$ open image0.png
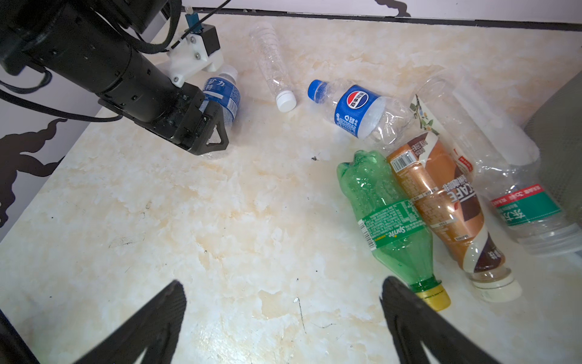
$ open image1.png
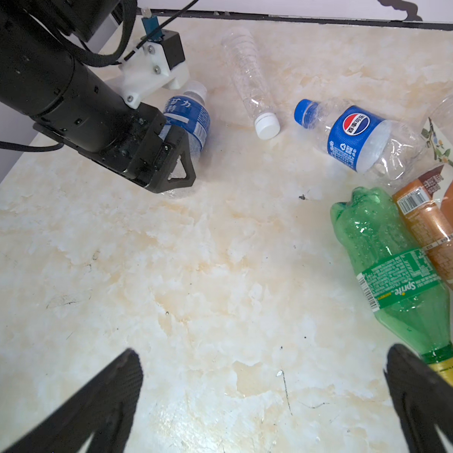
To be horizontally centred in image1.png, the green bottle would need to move left.
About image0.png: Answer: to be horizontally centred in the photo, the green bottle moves left.
